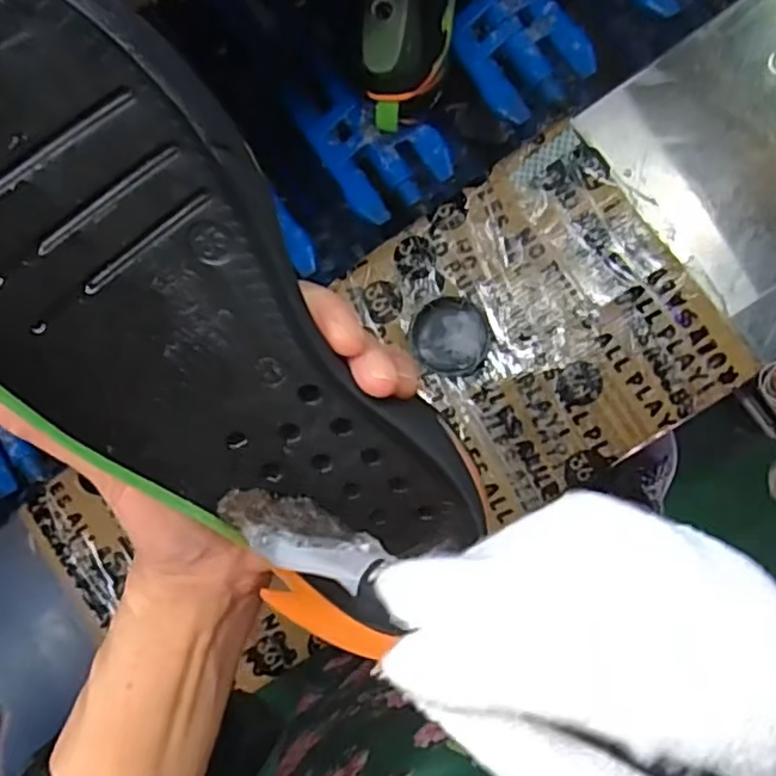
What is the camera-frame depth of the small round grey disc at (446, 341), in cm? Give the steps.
Edge pixels: (408, 336), (493, 336)
True size across the line of sight: about 6.6 cm
Size in the image = 493 - 408 = 85 px
Focal length: about 700 px
Distance = focal length * true size / size in the image = 700 * 6.6 / 85 = 54.4 cm
